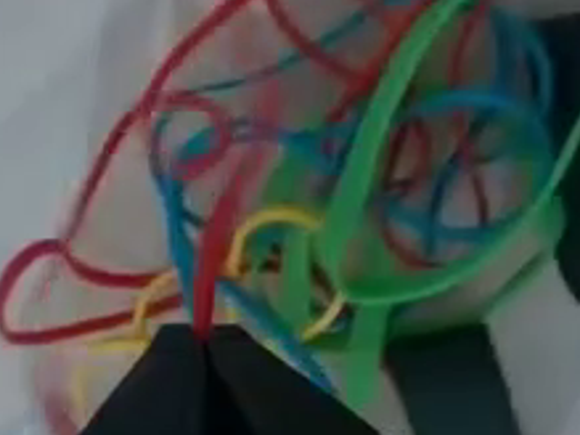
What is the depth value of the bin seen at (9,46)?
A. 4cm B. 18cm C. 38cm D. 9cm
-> B. 18cm
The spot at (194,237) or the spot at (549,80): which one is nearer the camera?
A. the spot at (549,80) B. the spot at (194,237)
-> A. the spot at (549,80)
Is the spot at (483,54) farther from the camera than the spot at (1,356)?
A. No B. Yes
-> A. No
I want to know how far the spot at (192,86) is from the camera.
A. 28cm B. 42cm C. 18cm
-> C. 18cm
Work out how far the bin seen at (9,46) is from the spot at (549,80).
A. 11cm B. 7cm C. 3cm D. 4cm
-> A. 11cm
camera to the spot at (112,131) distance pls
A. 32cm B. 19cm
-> B. 19cm
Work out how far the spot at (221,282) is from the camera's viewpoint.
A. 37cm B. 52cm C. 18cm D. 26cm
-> C. 18cm
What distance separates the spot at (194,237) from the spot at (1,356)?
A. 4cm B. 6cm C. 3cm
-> B. 6cm
